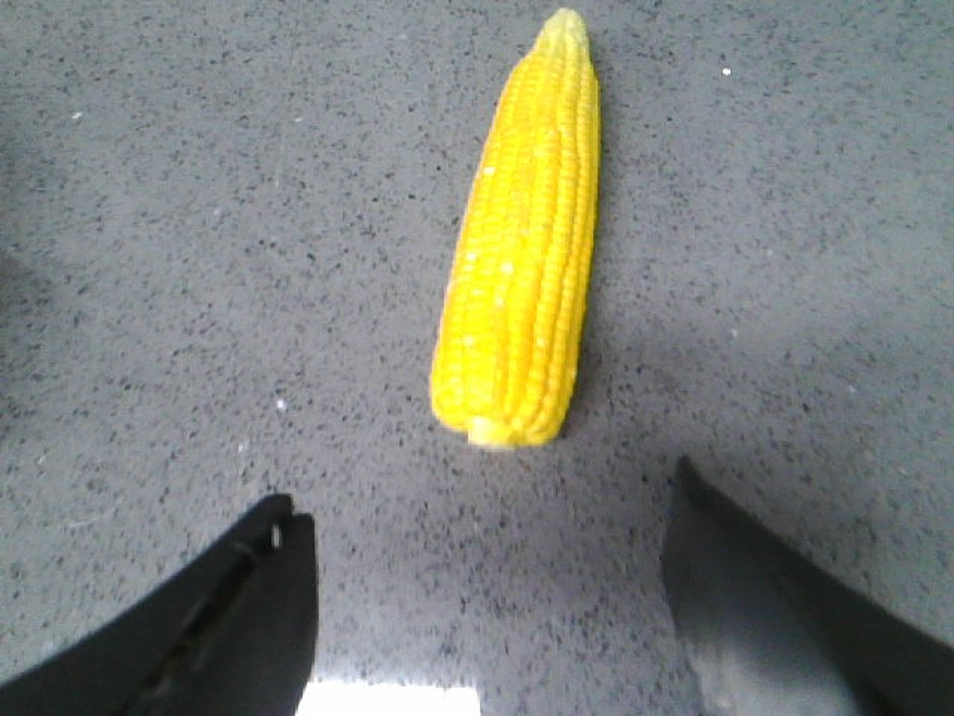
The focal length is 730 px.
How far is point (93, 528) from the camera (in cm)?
28.2
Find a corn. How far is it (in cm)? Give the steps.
Position in the image: (515, 302)
Opposite edges: (465, 219), (592, 237)
Apparent size = √((592 − 465)² + (237 − 219)²) = 128 px
Real size ≈ 4.8 cm
Distance from the camera = focal length × real size / apparent size = 730 × 4.8 / 128 = 27.4 cm
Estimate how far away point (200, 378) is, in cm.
29.7
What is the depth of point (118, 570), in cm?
27.7
